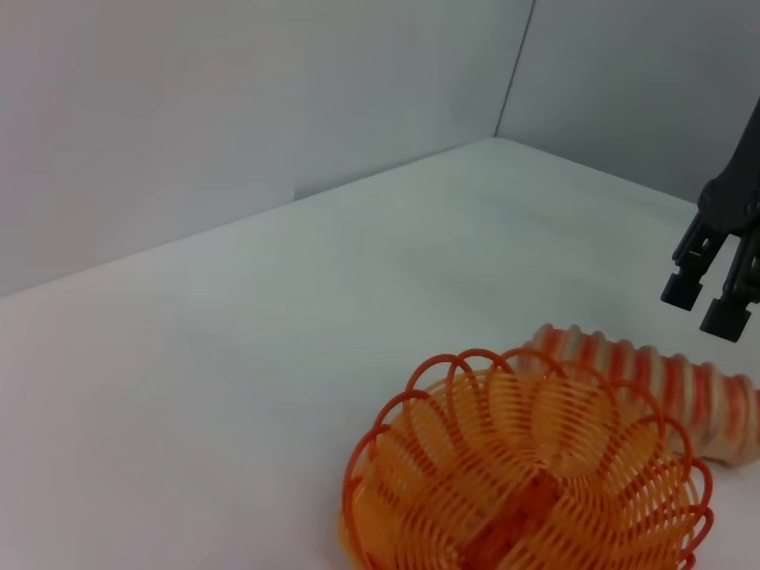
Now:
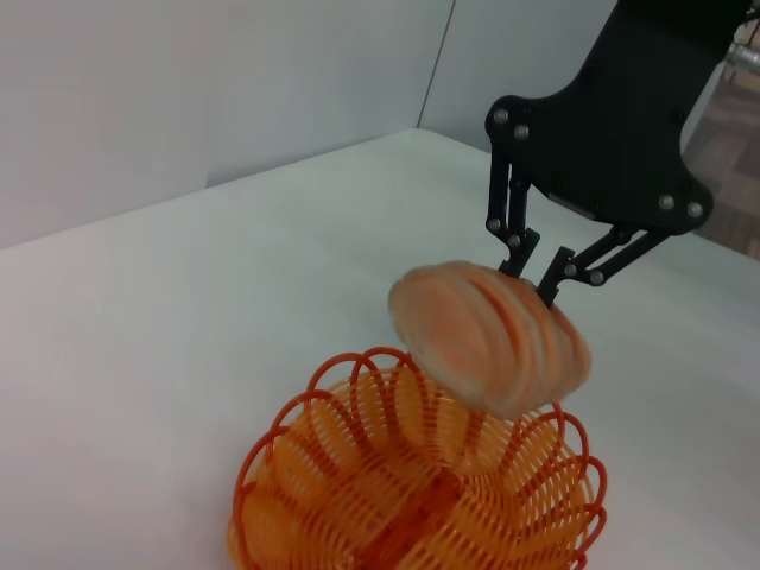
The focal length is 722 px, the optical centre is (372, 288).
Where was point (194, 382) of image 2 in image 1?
[293, 384]
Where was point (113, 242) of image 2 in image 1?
[212, 254]
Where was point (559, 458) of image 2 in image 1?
[661, 461]
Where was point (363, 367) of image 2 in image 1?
[458, 369]
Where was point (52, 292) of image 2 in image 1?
[160, 300]
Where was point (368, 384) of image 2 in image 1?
[463, 385]
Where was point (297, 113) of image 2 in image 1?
[379, 126]
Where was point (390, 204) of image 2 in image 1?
[471, 213]
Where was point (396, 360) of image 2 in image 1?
[489, 362]
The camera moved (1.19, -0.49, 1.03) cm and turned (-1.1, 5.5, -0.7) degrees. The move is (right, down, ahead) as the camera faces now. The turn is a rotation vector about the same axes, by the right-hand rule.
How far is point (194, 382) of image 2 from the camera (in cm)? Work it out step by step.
Match in image 1: (293, 384)
Lens distortion: small
Without the rotation = (293, 384) rotated by (1.1, -5.5, 0.7) degrees = (221, 370)
Parallax in x = 221 - 194 = 27 px
Pixels from centre = 221 - 372 = -151 px
Depth = (focal length * move right - pixels from centre * move ahead) / parallax = (722 * 1.19 - (-151) * 1.03) / 27 = (859.18 - (-155.53)) / 27 = 1014.71 / 27 = 37.6 cm
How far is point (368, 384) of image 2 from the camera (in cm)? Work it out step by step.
Match in image 1: (463, 385)
Lens distortion: small
Without the rotation = (463, 385) rotated by (1.1, -5.5, 0.7) degrees = (392, 371)
Parallax in x = 392 - 368 = 24 px
Pixels from centre = 392 - 372 = 20 px
Depth = (focal length * move right - pixels from centre * move ahead) / parallax = (722 * 1.19 - 20 * 1.03) / 24 = (859.18 - 20.6) / 24 = 838.58 / 24 = 34.9 cm
